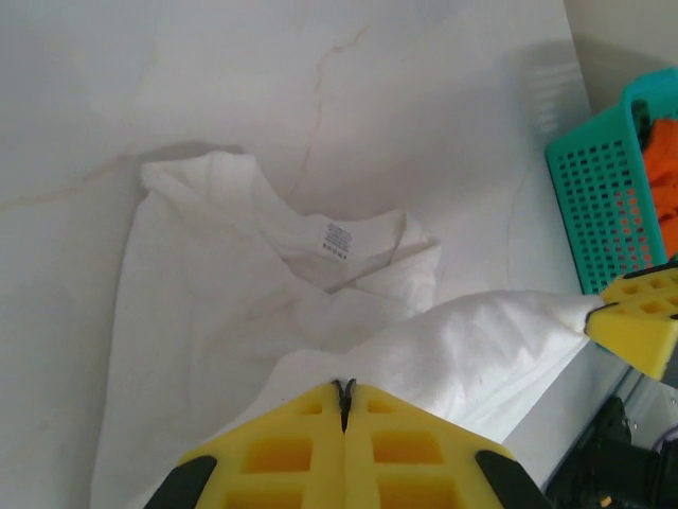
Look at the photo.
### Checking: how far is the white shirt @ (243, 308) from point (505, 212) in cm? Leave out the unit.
31.1

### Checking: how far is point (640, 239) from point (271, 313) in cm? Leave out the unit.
40.8

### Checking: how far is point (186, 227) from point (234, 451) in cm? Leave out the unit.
20.4

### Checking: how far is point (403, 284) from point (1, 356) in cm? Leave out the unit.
25.7

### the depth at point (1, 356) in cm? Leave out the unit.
19.2

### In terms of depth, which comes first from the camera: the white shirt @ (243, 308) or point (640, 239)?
white shirt @ (243, 308)

